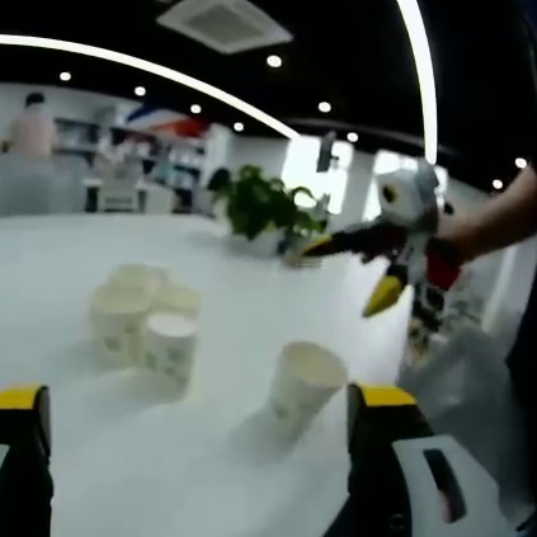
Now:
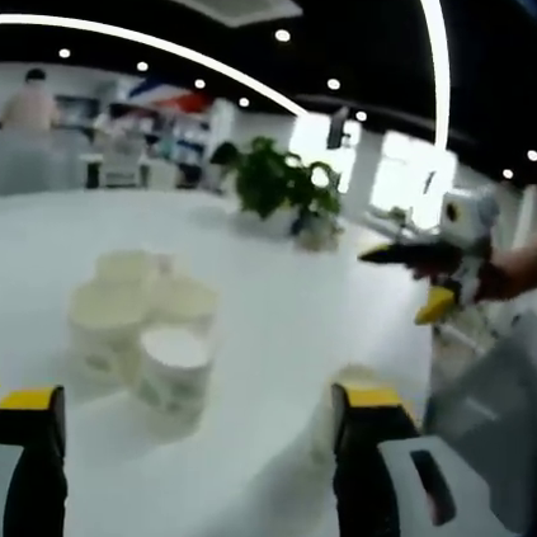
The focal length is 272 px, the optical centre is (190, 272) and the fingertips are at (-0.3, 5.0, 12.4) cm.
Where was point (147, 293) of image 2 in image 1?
[151, 293]
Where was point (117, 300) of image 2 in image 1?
[128, 296]
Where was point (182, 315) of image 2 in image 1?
[177, 306]
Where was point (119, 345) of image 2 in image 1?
[130, 328]
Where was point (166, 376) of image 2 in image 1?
[165, 344]
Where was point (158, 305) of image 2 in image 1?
[159, 299]
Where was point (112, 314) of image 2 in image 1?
[125, 305]
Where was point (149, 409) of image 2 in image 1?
[151, 374]
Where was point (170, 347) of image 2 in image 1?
[168, 326]
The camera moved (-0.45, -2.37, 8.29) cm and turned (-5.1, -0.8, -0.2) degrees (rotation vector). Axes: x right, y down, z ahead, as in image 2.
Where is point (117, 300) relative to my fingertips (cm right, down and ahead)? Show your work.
Same point in image 1: (128, 296)
Lens distortion: small
Without the rotation = (128, 296) rotated by (5.1, 0.8, 0.2) degrees = (132, 271)
Disparity in y = 271 - 300 = -29 px
Pixels from centre = 271 - 272 = -1 px
Depth = (focal length · move down - pixels from centre · move ahead) / disparity = (272 · (-2.37) - (-1) · 8.29) / (-29) = (-644.64 - (-8.29)) / (-29) = -636.35 / (-29) = 21.9 cm
Right of the camera ≈ -6.1 cm
Down from the camera ≈ 2.3 cm
Offset = (right, down, depth) - fingertips = (-6.1, 2.3, 21.9) - (-0.3, 5.0, 12.4) = (-5.8, -2.7, 9.5) cm
If I closed now, would that point be between the fingertips? no
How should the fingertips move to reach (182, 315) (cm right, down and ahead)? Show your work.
Same point in image 1: (177, 306)
Lens distortion: small
Without the rotation = (177, 306) rotated by (5.1, 0.8, 0.2) degrees = (181, 282)
Disparity in y = 282 - 315 = -33 px
Pixels from centre = 282 - 272 = 10 px
Depth = (focal length · move down - pixels from centre · move ahead) / disparity = (272 · (-2.37) - 10 · 8.29) / (-33) = (-644.64 - 82.9) / (-33) = -727.54 / (-33) = 22.0 cm
Right of the camera = (x - centre x) · depth / focal length = (182 - 190) · 22.0 / 272 = -0.6 cm
Down from the camera = (y - centre y) · depth / focal length = (315 - 272) · 22.0 / 272 = 3.5 cm
Offset = (right, down, depth) - fingertips = (-0.6, 3.5, 22.0) - (-0.3, 5.0, 12.4) = (-0.3, -1.5, 9.6) cm
If I closed now, would that point be between the fingertips? no
